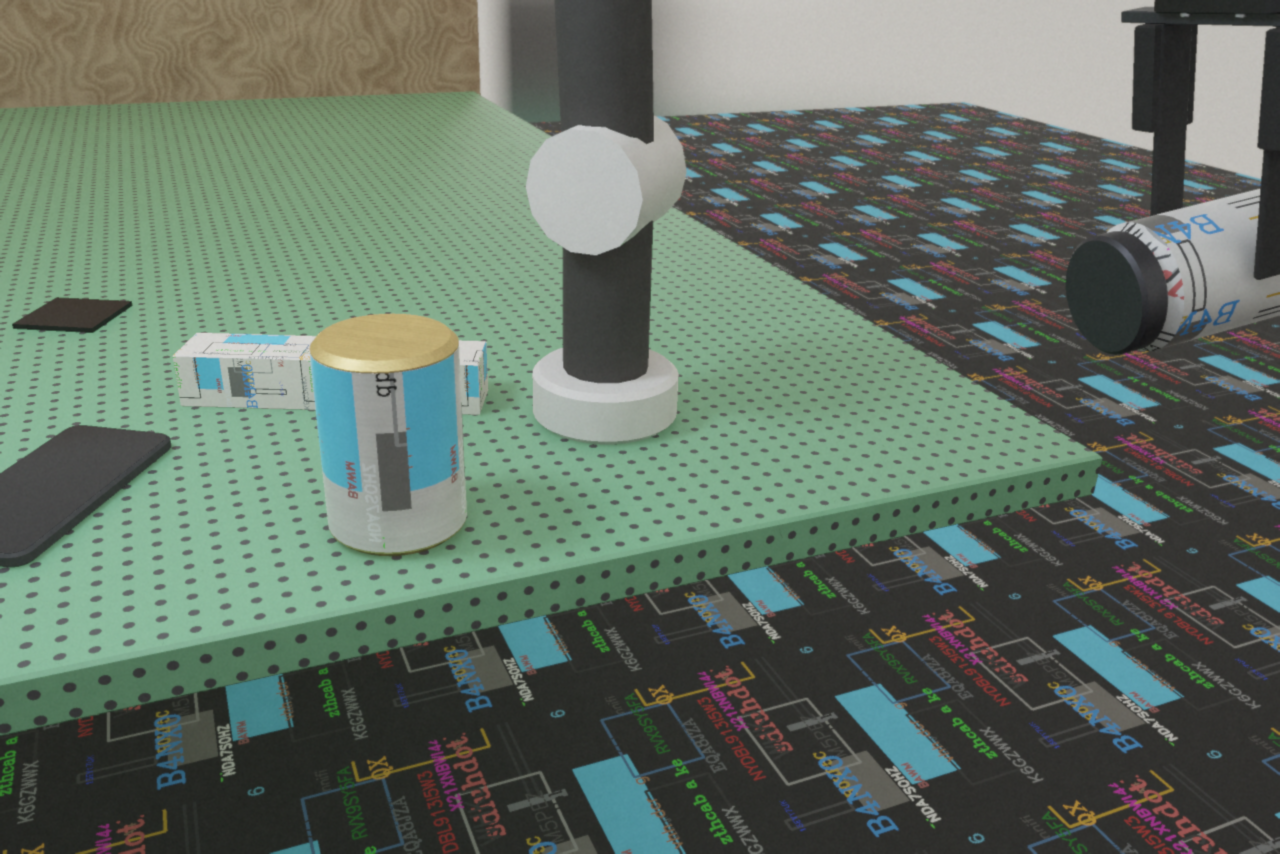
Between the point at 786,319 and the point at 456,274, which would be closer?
the point at 786,319

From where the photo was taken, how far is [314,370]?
0.540 meters

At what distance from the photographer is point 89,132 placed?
151.6 cm

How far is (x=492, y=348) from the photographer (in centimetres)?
83.8

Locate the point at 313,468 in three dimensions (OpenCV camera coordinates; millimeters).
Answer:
(-195, 25, 656)

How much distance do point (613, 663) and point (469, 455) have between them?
942mm

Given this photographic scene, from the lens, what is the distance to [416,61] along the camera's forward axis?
6.128 feet

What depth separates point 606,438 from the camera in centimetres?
69.0

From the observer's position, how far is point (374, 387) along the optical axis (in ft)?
1.724

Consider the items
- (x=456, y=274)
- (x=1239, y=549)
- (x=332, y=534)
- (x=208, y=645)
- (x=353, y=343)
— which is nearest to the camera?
(x=208, y=645)

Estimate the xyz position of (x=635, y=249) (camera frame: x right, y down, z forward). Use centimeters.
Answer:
(-0.3, -10.8, 66.4)

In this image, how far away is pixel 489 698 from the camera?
1485 mm

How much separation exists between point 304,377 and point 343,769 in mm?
799

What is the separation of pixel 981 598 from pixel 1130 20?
1.294 m

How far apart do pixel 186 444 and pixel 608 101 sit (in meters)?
0.333

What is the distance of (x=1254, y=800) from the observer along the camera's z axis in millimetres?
1355

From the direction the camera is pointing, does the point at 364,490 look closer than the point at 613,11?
Yes
